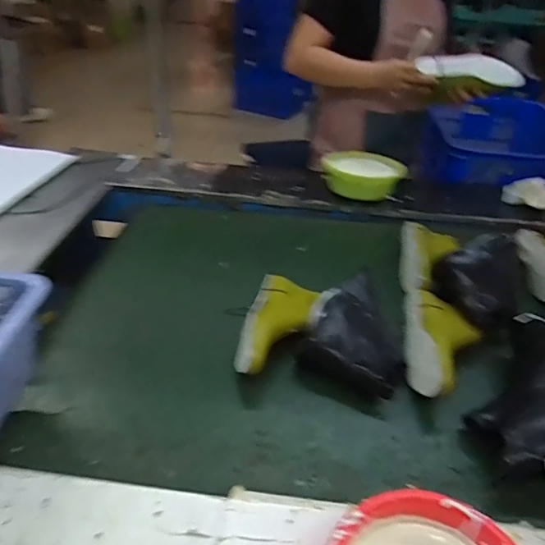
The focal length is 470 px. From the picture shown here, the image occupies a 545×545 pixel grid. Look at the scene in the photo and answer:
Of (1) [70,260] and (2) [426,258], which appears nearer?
(2) [426,258]

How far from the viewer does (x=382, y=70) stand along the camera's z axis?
105.8 cm

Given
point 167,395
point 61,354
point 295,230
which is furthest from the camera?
point 295,230

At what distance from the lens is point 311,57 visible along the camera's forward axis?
3.827 feet

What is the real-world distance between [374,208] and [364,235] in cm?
10.9

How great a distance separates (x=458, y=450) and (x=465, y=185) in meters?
0.82

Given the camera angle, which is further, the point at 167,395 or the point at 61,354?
the point at 61,354

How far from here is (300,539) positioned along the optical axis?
1.582ft

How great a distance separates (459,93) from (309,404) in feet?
2.76

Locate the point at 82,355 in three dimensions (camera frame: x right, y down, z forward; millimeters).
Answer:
(-306, 134, 756)

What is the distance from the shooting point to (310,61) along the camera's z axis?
3.867ft

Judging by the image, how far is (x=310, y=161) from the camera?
1.35 m

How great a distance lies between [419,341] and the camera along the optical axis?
700 mm

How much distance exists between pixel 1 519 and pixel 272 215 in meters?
0.77

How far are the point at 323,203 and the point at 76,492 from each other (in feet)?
2.72

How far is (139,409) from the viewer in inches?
26.21

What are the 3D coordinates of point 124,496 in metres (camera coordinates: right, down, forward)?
(-0.162, 0.244, 0.512)

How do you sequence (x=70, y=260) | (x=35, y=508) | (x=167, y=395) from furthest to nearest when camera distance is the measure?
(x=70, y=260) > (x=167, y=395) > (x=35, y=508)

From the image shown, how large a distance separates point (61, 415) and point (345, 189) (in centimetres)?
79.1

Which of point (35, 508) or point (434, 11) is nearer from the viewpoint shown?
point (35, 508)

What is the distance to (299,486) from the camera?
574 mm

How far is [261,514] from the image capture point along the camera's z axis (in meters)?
0.51

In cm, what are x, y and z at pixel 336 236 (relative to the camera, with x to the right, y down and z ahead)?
(14.3, -8.0, 105.5)
